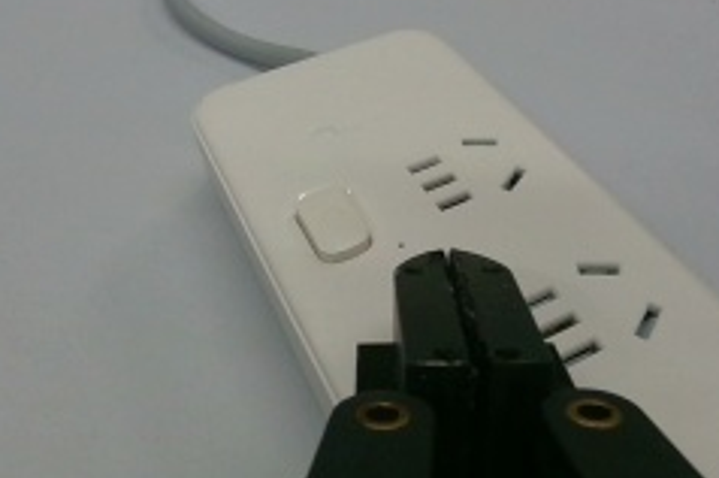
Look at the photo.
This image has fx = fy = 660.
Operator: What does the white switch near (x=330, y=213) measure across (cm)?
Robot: Side to side, the width of the white switch near (x=330, y=213) is about 1.2 cm.
